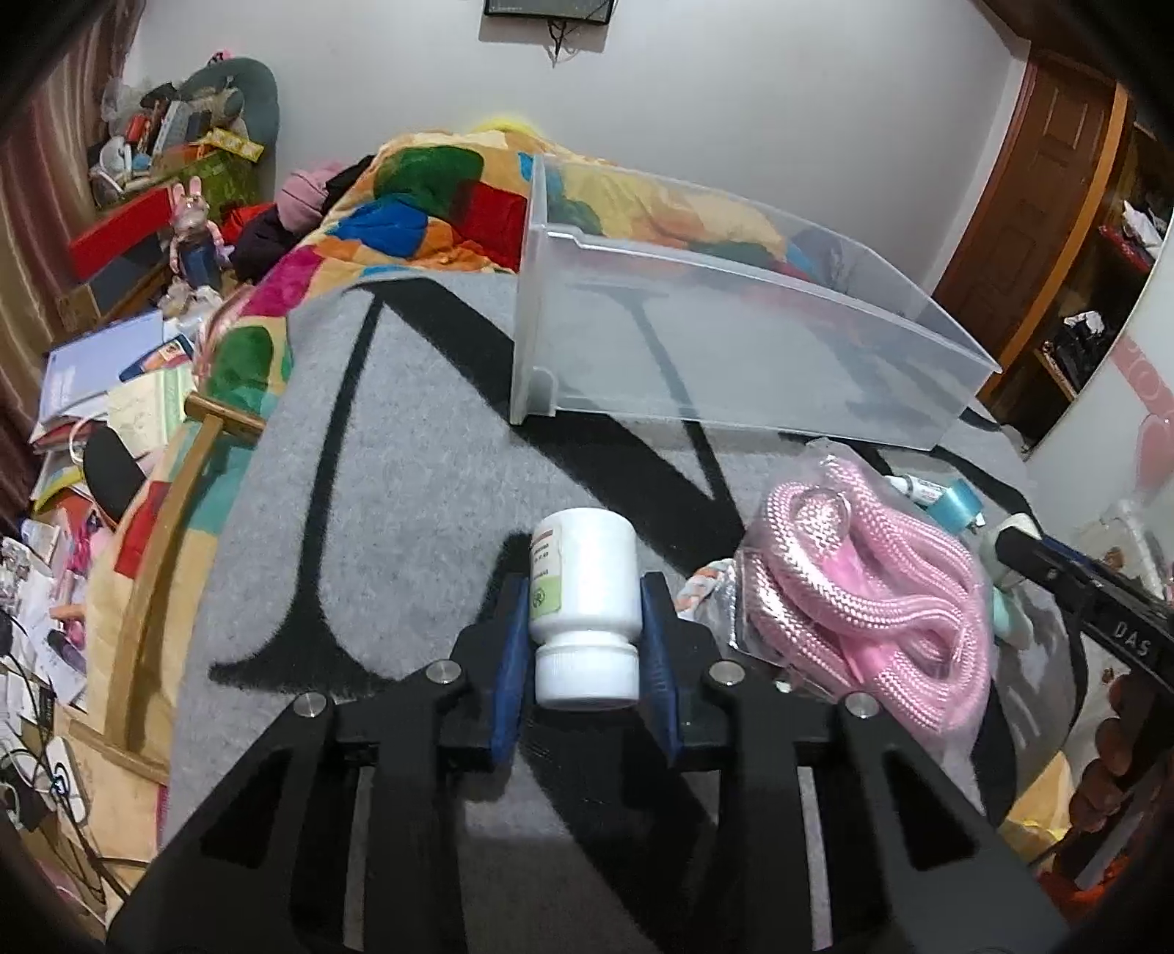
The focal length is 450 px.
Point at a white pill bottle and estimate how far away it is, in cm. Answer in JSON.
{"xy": [584, 600], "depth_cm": 9.9}
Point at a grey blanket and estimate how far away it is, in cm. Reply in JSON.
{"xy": [412, 470], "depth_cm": 14.6}
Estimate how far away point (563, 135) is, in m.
1.260
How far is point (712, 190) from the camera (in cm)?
23.7
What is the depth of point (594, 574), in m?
0.104
